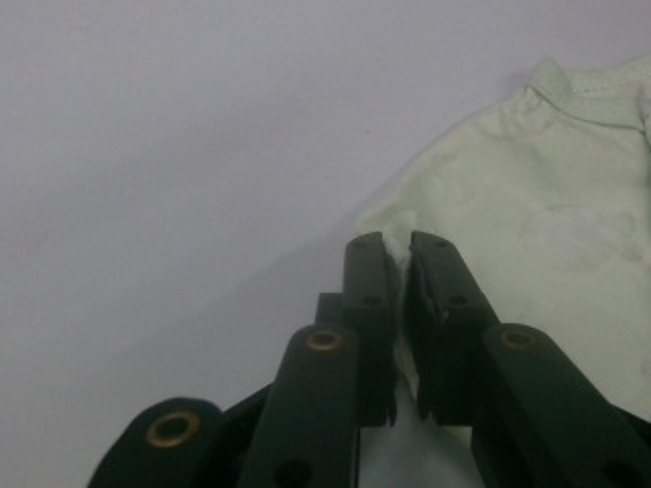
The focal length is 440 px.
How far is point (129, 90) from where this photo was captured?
140 millimetres

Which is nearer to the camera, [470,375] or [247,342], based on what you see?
[470,375]

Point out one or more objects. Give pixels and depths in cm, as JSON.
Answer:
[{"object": "shirt", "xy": [582, 222], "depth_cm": 10.3}]

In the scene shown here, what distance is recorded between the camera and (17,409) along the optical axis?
0.095m

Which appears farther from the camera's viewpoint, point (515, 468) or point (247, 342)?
point (247, 342)

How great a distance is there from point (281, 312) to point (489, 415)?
55 millimetres

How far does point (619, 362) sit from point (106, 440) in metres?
0.106

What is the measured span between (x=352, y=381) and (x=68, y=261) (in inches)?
3.33

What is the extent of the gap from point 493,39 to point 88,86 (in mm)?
141

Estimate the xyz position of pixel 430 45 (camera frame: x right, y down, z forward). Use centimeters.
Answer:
(3.8, -7.2, 15.8)

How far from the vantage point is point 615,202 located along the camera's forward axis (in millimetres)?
107

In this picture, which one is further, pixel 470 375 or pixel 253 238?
pixel 253 238

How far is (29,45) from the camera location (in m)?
0.147

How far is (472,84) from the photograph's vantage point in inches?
5.88

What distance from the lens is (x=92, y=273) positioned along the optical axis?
110mm

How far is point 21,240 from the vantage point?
0.372 ft

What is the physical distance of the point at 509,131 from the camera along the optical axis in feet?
0.396

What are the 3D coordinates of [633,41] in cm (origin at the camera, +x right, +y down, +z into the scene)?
(12.3, -8.1, 16.7)
